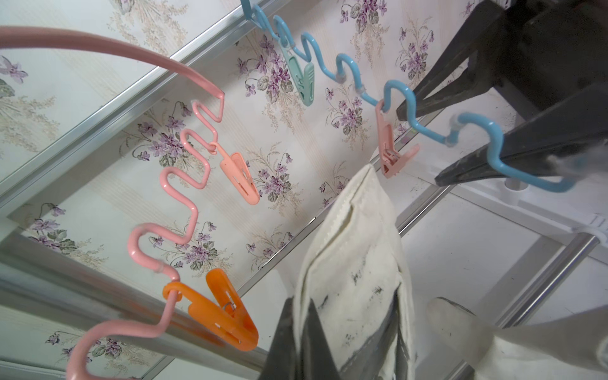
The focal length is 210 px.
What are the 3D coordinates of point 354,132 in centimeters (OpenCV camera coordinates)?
(13.4, -12.6, 52.7)

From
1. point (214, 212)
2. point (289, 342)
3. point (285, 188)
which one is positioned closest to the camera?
point (289, 342)

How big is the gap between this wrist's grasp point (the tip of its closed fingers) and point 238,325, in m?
0.07

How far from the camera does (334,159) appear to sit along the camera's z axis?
0.53 metres

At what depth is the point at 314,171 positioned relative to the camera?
1.669 feet

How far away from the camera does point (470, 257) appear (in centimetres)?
31.6

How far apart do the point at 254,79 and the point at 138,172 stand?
241mm

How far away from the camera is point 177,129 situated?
353 mm

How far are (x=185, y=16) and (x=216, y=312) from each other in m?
0.37

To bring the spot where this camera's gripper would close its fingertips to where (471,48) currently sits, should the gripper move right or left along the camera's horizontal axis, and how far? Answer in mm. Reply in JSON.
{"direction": "right", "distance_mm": 109}

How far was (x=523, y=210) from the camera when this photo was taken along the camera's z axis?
29.7cm

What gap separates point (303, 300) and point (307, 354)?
18 millimetres

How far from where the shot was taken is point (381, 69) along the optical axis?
497 mm

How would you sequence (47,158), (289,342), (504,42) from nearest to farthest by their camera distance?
(289,342) < (504,42) < (47,158)

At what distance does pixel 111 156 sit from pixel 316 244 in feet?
1.20

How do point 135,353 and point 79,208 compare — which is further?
point 135,353

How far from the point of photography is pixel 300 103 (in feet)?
1.45

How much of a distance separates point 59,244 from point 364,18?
653 mm

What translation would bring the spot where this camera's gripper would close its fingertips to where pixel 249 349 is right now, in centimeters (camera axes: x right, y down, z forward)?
(-3.6, 5.5, 5.3)

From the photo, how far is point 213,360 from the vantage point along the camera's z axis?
0.15m

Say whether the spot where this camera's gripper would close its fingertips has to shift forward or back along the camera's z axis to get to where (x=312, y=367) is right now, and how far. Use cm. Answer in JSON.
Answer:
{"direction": "back", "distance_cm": 3.5}

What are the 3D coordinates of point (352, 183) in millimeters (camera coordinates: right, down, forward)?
(28, -2, 116)

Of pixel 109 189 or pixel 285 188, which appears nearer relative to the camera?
pixel 109 189

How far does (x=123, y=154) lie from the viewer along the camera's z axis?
1.046 feet

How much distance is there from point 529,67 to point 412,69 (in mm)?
472

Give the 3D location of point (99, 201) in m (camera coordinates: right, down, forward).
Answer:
(-0.305, 0.021, 0.323)

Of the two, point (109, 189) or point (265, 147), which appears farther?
point (265, 147)
